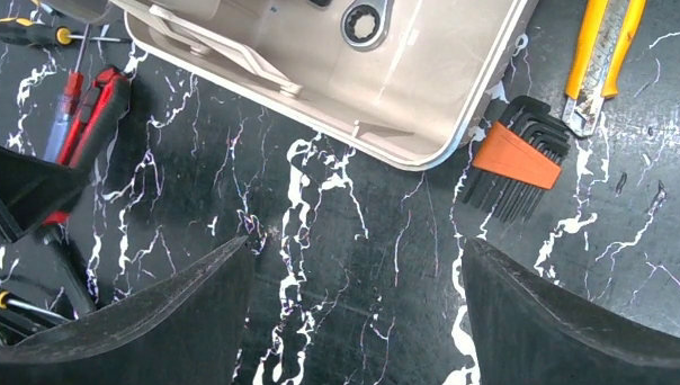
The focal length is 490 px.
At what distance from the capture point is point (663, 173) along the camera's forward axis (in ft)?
0.895

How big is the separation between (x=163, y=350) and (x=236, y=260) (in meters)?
0.047

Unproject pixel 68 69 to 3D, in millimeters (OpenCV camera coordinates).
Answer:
(-259, -118, 473)

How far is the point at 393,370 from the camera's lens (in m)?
0.344

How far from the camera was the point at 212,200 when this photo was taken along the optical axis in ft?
1.333

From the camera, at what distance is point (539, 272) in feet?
0.992

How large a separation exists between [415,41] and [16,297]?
467mm

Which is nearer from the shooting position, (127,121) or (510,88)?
(510,88)

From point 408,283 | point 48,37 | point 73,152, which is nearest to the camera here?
point 408,283

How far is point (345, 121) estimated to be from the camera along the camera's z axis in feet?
0.819

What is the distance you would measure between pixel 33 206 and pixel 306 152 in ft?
0.664

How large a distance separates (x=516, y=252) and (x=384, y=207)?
0.306ft

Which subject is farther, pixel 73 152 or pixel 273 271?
pixel 73 152

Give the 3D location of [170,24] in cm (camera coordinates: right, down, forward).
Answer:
(-8.6, -8.6, 25.1)

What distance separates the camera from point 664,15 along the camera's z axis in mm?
271

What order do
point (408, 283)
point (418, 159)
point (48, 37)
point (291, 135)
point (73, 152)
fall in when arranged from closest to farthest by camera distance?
point (418, 159) < point (408, 283) < point (291, 135) < point (73, 152) < point (48, 37)

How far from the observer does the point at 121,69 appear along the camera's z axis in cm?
44.4

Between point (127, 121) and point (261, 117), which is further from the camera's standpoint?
point (127, 121)

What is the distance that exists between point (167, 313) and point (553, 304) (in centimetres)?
7.1

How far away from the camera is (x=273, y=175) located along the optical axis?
1.251 feet

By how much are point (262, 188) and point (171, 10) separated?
0.173 m

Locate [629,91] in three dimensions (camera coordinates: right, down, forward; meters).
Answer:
(0.172, -0.060, 0.279)

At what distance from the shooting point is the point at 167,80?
1.388ft
